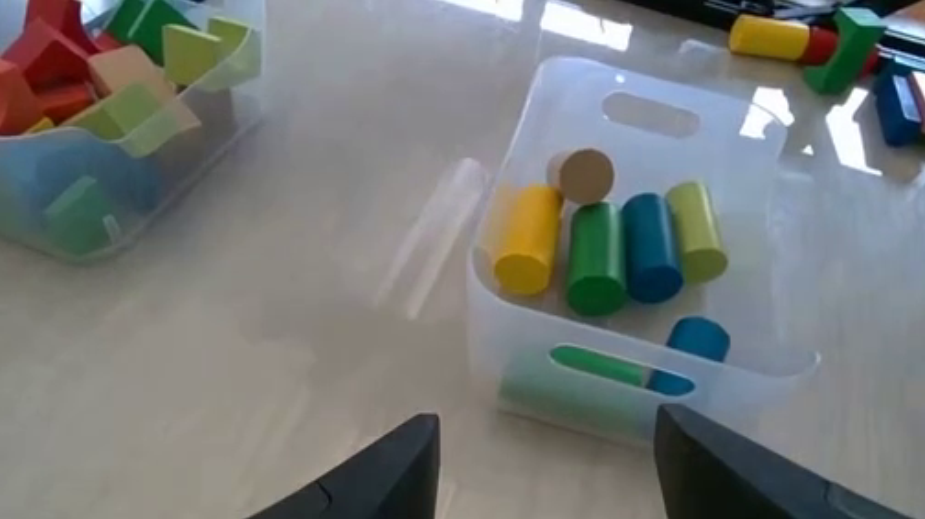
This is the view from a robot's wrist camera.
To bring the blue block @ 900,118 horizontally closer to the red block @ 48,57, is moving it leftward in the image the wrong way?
no
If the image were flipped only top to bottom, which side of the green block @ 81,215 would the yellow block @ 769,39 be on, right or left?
right
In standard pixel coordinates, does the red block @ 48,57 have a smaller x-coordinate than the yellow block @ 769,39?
yes
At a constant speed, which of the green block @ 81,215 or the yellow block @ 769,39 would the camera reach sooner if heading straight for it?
the green block
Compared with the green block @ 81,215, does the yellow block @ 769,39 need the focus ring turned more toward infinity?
yes
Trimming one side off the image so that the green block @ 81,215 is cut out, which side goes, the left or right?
left
